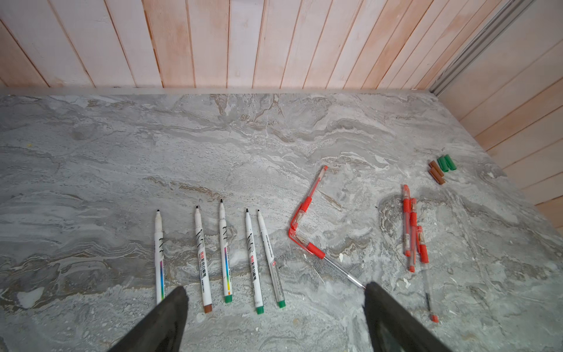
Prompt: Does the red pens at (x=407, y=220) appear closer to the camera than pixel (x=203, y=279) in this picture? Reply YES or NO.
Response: NO

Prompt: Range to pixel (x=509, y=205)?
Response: ~49.6cm

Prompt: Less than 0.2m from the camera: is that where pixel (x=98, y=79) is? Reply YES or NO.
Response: NO

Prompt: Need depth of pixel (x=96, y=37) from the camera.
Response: ~33.2cm

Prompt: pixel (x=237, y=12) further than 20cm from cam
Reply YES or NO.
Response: YES

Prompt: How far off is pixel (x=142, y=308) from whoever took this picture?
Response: ~23.1cm

